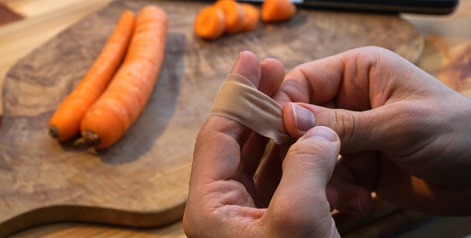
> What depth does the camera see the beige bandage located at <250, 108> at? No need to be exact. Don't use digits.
sixteen inches
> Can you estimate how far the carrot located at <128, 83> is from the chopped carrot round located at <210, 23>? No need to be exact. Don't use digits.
five inches
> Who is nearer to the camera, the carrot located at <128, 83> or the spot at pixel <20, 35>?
the carrot located at <128, 83>
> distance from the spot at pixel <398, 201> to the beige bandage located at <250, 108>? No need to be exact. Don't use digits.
six inches
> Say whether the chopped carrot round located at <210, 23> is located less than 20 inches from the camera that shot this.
no
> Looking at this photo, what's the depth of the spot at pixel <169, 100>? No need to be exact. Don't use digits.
twenty-four inches
